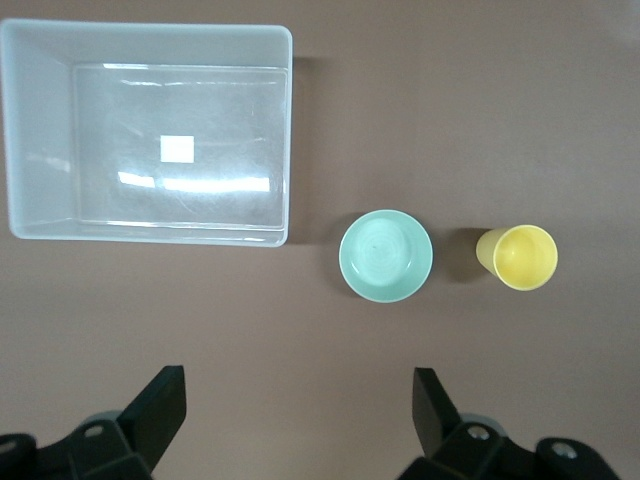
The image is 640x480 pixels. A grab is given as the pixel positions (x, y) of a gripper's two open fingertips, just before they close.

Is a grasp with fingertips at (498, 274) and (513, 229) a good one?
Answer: No

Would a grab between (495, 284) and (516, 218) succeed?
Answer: Yes

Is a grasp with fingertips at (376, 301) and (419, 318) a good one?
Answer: No

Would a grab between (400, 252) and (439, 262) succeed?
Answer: Yes

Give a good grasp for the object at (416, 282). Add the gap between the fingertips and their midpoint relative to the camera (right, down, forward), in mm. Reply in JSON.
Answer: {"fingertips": [[400, 236], [419, 216]], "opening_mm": 37, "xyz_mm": [117, -24, 522]}

